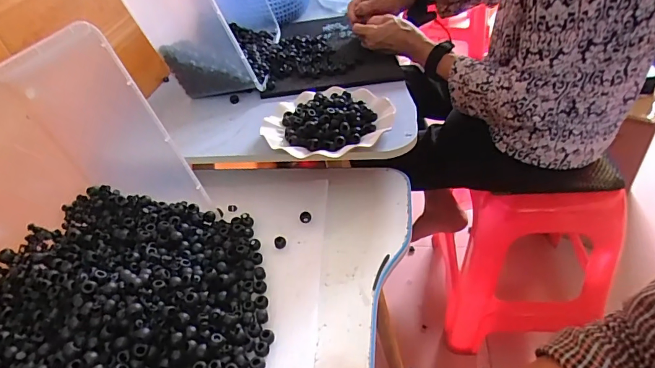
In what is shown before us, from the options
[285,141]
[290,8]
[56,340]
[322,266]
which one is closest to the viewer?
[56,340]

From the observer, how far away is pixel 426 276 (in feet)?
4.35

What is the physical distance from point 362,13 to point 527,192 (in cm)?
47.0

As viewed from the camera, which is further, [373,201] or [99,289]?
[373,201]

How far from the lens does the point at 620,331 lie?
37.9 cm

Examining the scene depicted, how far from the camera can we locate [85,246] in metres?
0.52

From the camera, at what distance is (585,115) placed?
66.7 cm

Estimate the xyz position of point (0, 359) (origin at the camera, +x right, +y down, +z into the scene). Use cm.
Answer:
(-31.5, 16.9, 40.7)

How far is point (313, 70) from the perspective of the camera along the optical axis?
2.529 feet

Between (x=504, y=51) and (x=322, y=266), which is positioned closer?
(x=322, y=266)

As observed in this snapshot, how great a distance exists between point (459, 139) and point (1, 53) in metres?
0.71

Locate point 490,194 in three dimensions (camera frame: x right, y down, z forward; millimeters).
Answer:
(314, 20, 824)

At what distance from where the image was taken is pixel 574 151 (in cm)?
69.8

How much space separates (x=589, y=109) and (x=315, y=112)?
0.42 metres

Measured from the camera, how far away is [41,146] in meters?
0.51

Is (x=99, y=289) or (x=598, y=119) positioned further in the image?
(x=598, y=119)

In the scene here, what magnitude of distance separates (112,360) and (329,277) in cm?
24.3

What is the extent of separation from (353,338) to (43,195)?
40.1cm

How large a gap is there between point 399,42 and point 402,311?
0.81 m

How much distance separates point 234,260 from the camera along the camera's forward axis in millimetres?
521

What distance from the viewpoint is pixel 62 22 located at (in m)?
0.62

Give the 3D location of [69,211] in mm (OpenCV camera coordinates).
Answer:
(-325, 35, 531)

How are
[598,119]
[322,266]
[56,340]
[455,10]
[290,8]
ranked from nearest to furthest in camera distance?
[56,340] → [322,266] → [598,119] → [455,10] → [290,8]
